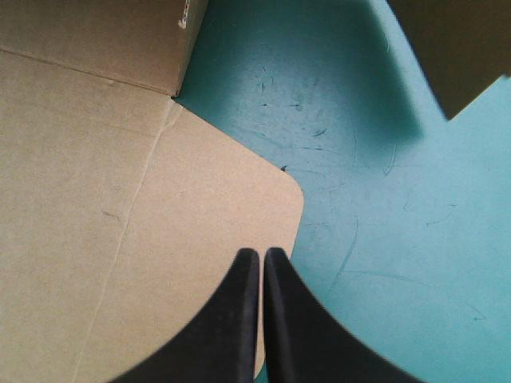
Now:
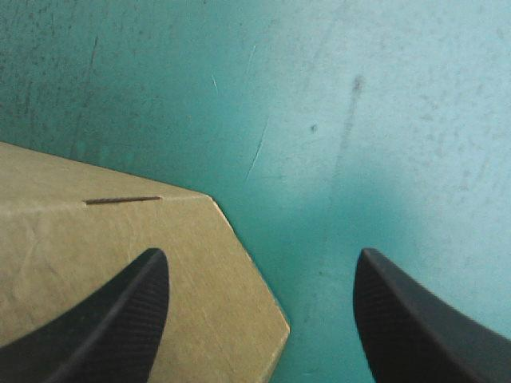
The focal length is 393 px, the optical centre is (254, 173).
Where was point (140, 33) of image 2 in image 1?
out of view
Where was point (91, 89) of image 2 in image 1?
out of view
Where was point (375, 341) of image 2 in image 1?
on the gripper
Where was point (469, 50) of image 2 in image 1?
out of view
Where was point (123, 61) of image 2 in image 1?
out of view
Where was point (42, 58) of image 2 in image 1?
out of view
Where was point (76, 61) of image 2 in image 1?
out of view
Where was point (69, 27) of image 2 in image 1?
out of view
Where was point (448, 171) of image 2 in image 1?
out of view
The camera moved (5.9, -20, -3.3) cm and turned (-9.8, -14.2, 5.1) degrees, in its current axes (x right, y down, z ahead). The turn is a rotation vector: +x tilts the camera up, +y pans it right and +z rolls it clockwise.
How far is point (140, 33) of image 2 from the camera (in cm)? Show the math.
Match in image 1: out of view, so can't triangulate
Depth ≈ 28.7 cm
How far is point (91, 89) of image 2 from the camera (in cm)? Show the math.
Match in image 1: out of view, so can't triangulate
Depth ≈ 29.8 cm
